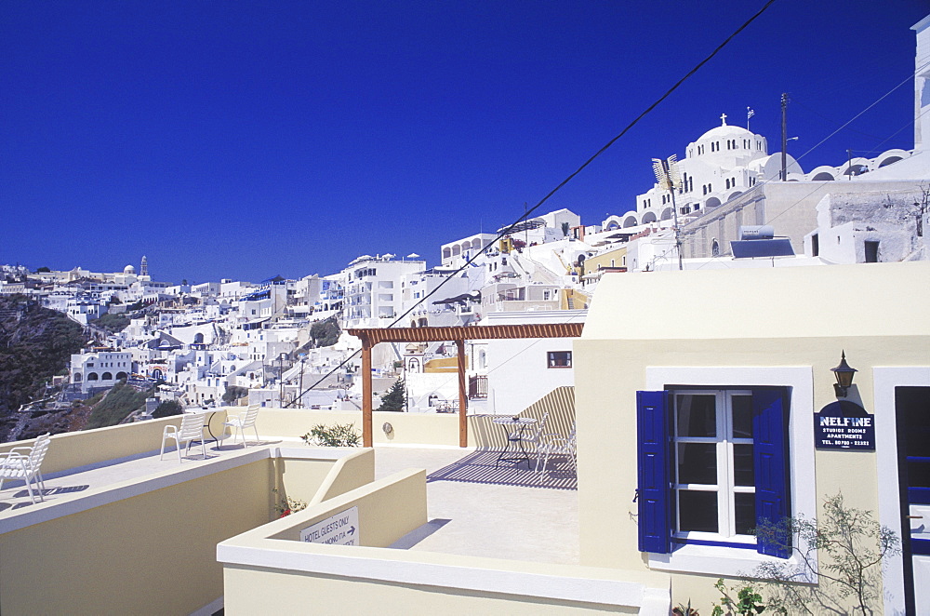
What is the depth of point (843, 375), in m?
3.740
